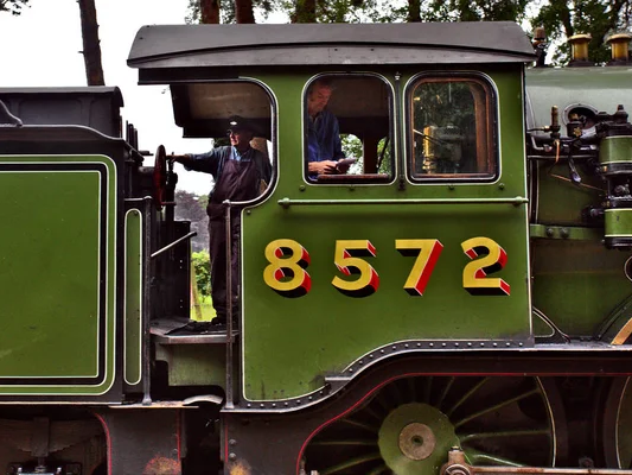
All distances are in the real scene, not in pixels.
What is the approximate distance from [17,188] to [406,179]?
85.9 inches

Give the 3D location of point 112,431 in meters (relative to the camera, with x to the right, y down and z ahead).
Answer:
(-1.16, 1.10, 3.90)

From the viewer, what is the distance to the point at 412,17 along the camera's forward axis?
10.4 m

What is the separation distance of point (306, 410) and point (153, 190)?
1.71 metres

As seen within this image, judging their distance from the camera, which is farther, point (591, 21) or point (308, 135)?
point (591, 21)

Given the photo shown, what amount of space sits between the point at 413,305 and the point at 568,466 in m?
1.46

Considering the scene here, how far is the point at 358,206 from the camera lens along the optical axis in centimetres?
375

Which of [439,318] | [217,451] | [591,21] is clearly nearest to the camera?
[439,318]

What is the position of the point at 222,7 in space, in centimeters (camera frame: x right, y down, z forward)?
(-173, -423, 1261)

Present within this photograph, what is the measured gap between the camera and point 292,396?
3.75 m

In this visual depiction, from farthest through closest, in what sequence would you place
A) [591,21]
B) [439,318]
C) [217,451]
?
[591,21]
[217,451]
[439,318]

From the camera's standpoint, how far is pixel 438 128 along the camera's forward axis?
3.80m

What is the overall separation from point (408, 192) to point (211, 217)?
1.39 m

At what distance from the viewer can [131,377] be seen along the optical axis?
3875mm

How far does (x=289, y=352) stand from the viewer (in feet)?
12.3

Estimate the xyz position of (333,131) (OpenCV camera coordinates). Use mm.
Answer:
(107, -639, 4100)

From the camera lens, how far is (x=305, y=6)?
400 inches

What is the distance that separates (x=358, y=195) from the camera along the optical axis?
12.3ft

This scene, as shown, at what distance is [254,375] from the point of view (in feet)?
12.3

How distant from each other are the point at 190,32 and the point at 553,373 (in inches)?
110

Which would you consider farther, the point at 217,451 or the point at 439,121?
the point at 217,451

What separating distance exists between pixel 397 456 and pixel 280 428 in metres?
0.71
